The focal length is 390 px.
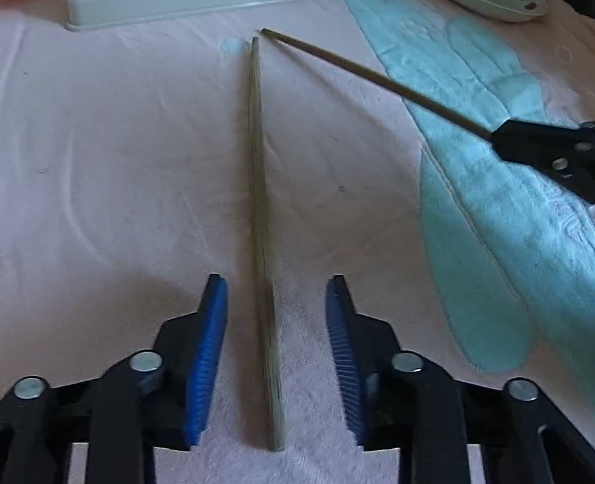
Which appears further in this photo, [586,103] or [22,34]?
[586,103]

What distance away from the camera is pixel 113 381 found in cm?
7.0

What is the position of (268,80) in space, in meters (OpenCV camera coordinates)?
(-0.017, -0.095, 0.218)

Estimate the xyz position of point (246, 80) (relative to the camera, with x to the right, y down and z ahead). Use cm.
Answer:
(-2.9, -9.3, 21.4)

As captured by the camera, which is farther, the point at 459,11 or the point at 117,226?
the point at 459,11

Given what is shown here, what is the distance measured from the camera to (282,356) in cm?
13.5

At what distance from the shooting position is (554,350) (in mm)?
152

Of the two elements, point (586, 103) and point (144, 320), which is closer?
point (144, 320)

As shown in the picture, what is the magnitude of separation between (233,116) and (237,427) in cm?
14.9

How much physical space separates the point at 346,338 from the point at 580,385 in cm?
14.2

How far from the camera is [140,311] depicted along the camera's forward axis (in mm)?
133

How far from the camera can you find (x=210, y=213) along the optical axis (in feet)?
0.526

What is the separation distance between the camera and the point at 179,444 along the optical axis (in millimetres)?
67

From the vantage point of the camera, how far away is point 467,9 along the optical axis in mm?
366

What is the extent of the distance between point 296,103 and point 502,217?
5.14 inches

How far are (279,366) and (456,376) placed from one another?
0.070 m

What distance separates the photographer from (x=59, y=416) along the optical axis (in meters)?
0.064

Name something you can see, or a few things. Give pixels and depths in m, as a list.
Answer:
- chopstick [263,261]: 0.153 m
